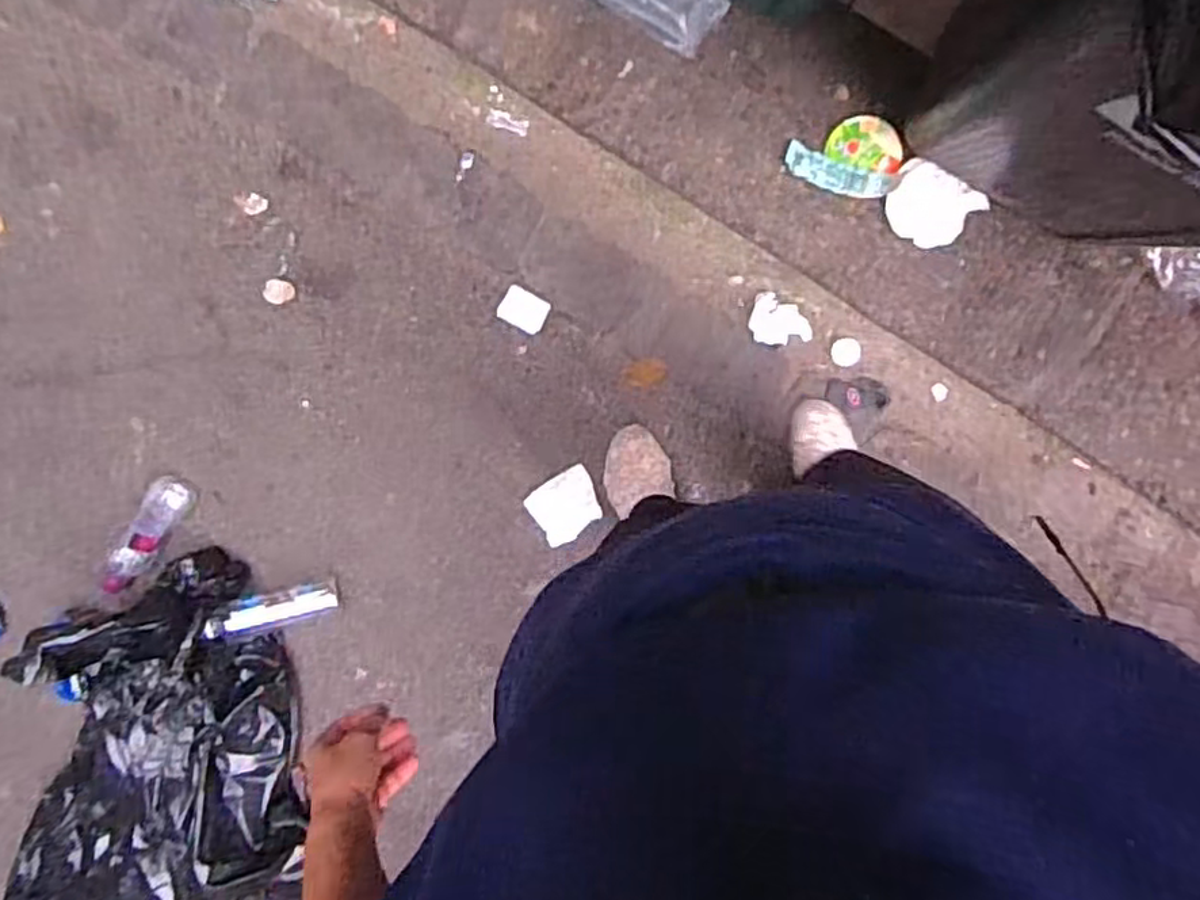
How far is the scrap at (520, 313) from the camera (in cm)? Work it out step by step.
Opposite edges: (501, 298), (545, 322)
Real size ≈ 7.7 cm
Apparent size = √((545 - 501)² + (322 - 298)²) = 50 px
Focal length ≈ 830 px
Distance from the camera = focal length × real size / apparent size = 830 × 7.7 / 50 = 127.8 cm
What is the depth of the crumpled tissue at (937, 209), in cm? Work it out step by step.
Opposite edges: (906, 162), (986, 211)
Real size ≈ 13.0 cm
Apparent size = √((986 - 906)² + (211 - 162)²) = 94 px
Distance from the camera = focal length × real size / apparent size = 830 × 13.0 / 94 = 114.8 cm
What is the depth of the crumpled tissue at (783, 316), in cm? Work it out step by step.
Opposite edges: (747, 326), (811, 326)
Real size ≈ 9.7 cm
Apparent size = 811 - 747 = 64 px
Distance from the camera = focal length × real size / apparent size = 830 × 9.7 / 64 = 125.8 cm
